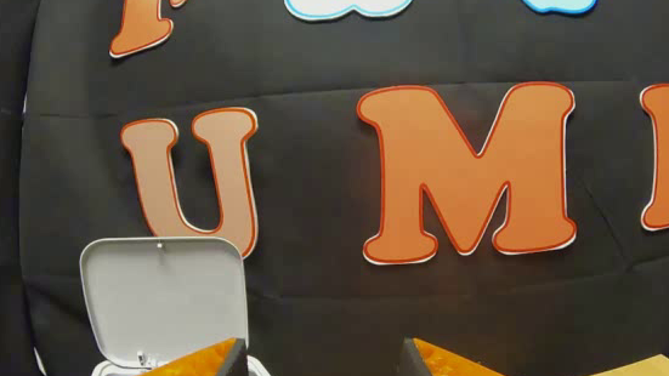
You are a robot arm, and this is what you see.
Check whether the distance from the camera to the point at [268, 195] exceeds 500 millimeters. Yes.
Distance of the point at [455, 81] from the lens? 626 millimeters.
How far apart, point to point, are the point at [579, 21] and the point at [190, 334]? 868 millimeters.
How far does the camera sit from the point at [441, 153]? 620 millimeters.
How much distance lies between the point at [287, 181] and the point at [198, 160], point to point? 188 millimeters.
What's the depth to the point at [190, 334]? 458 millimeters.
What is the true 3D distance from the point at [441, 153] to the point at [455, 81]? 147 millimeters.
